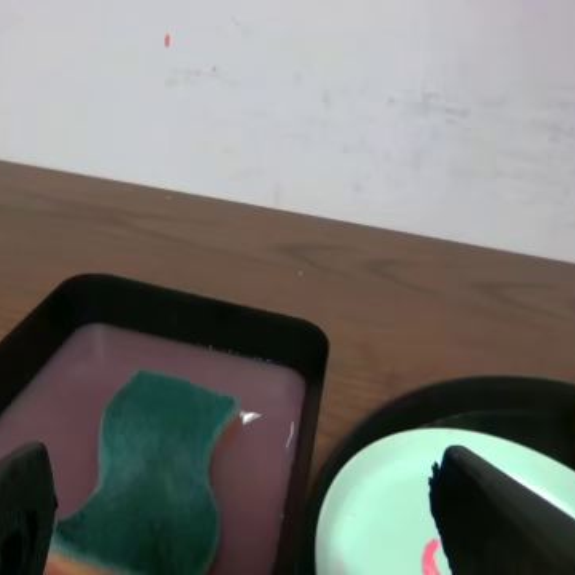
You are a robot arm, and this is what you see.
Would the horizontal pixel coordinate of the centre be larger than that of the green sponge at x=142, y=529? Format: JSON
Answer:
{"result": "yes"}
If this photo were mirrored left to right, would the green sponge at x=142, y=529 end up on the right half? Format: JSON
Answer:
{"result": "yes"}
